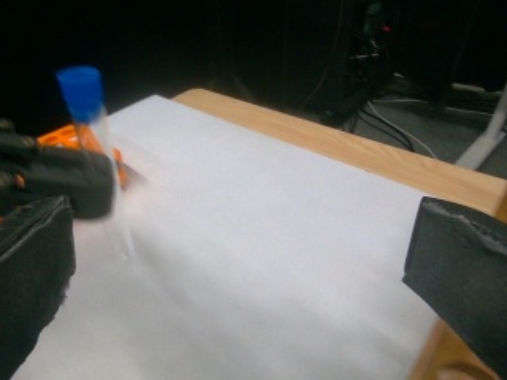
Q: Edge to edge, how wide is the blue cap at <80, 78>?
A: 1.6 cm or so.
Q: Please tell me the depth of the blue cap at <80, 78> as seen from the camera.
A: It's roughly 14.2 cm from the lens.
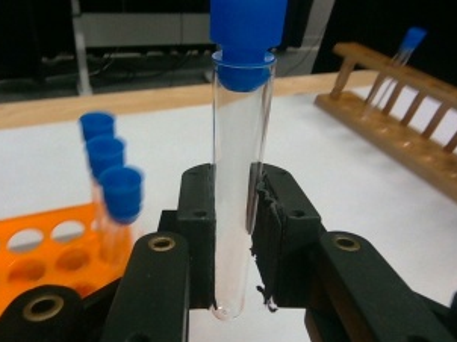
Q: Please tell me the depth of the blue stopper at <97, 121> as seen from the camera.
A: It's roughly 15.2 cm from the lens.
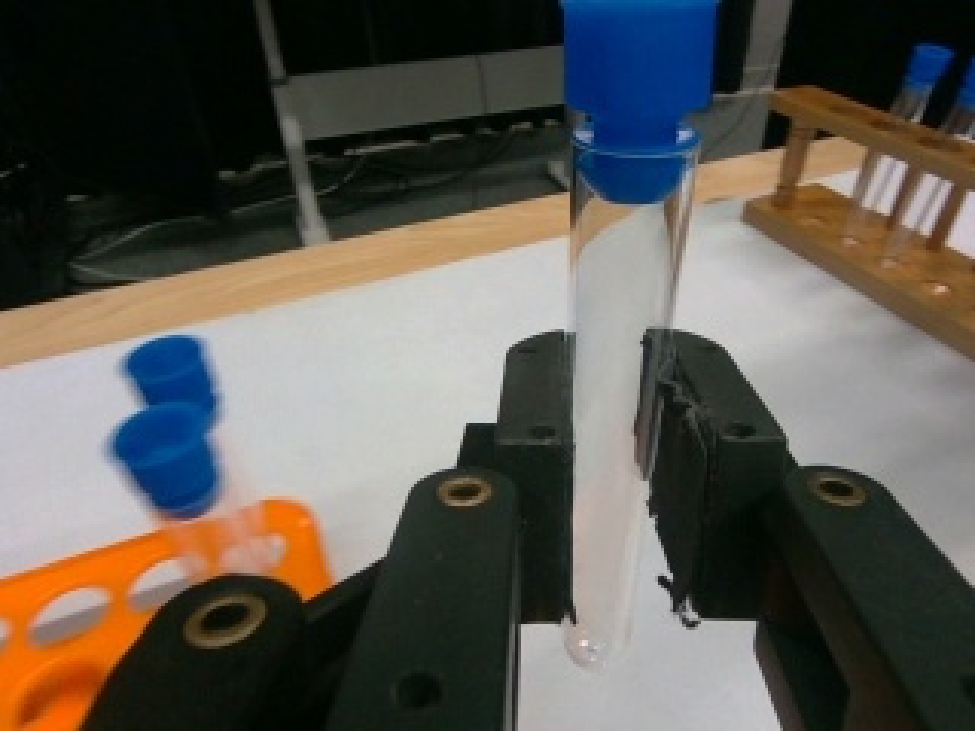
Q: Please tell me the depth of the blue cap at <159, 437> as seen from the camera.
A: It's roughly 12.3 cm from the lens.
